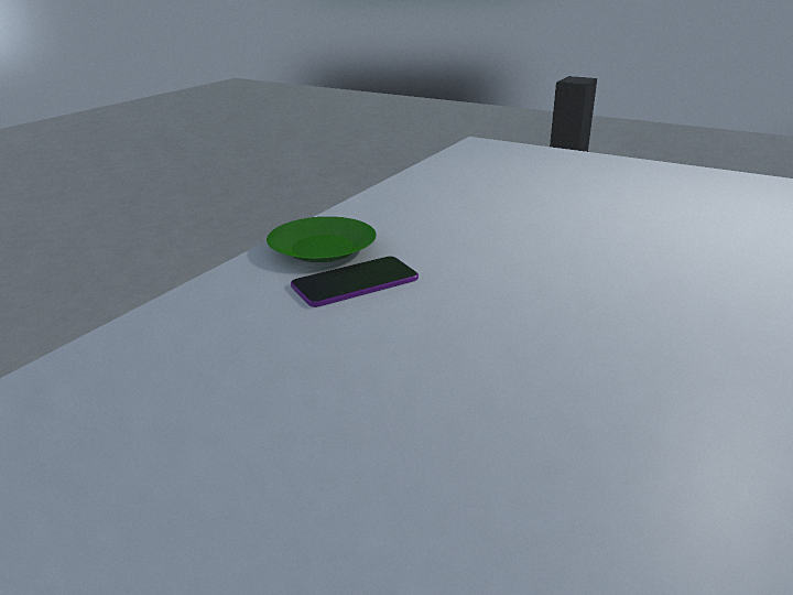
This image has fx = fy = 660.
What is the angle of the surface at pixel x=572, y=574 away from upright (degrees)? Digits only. 90
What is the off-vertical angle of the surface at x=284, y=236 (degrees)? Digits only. 62
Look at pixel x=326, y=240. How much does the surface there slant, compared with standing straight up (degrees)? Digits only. 90
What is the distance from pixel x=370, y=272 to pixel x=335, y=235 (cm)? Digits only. 16
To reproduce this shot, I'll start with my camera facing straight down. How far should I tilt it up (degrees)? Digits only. 62
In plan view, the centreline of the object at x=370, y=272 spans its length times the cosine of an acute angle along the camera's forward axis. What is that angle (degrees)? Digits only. 60
